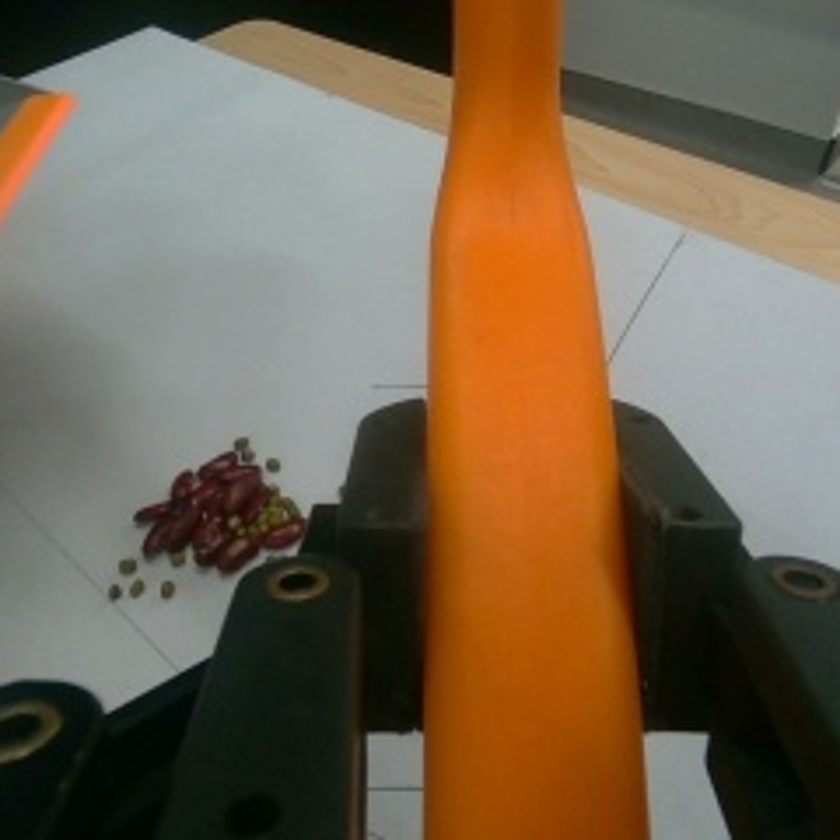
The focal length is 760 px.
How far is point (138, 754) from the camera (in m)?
0.063
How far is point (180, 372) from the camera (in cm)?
31.5
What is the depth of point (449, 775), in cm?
7.4
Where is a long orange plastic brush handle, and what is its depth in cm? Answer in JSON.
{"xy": [533, 726], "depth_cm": 7.4}
